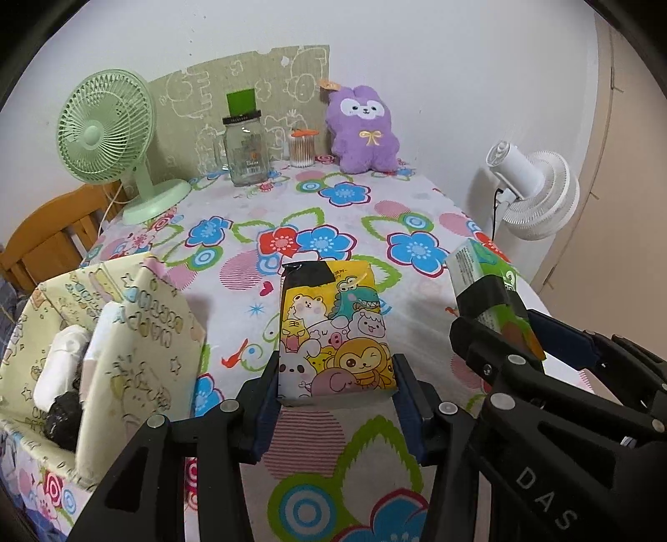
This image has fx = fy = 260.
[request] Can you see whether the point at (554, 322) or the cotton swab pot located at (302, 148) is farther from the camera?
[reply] The cotton swab pot located at (302, 148).
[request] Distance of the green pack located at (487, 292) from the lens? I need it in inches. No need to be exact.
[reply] 4 inches.
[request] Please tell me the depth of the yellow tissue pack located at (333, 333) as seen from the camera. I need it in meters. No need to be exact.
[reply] 0.11 meters.
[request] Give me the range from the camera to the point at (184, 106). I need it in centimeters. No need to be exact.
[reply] 38 centimeters.
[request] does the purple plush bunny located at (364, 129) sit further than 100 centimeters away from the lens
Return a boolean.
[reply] False
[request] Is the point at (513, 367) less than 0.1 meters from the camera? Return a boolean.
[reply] True
